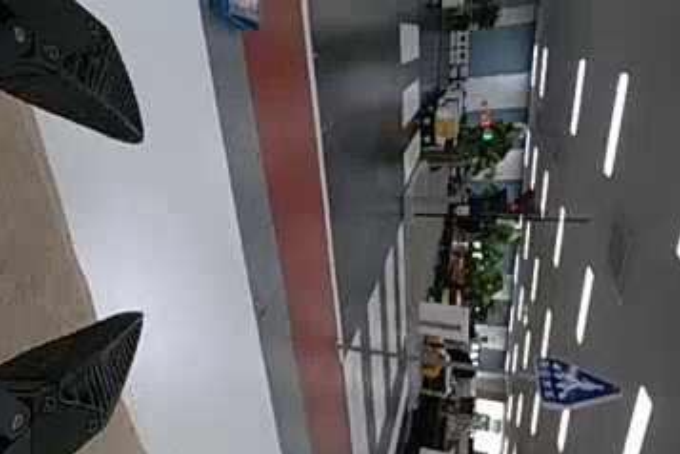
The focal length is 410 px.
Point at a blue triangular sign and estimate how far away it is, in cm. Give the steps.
Position in the image: (574, 390)
Edge pixels: (538, 383), (610, 383)
Size in pixels = 610 - 538 = 72 px
Real size ≈ 47.0 cm
Depth = focal length × real size / size in pixels = 410 × 47.0 / 72 = 267.6 cm
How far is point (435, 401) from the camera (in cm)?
860.5
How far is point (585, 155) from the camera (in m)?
6.425
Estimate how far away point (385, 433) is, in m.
5.995
